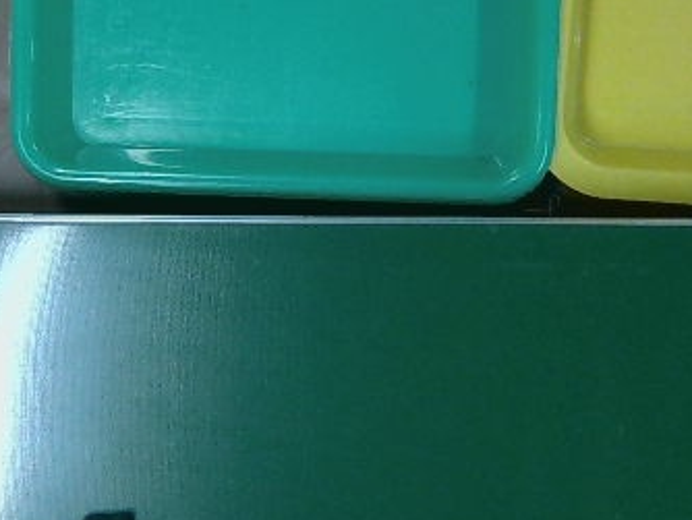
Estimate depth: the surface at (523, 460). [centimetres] approx. 41.1 centimetres
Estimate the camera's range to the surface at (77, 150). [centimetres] approx. 46.2 centimetres
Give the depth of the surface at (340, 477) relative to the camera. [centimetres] approx. 41.6 centimetres
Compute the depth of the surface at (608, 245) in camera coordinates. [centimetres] approx. 39.7 centimetres
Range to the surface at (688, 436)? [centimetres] approx. 40.6 centimetres
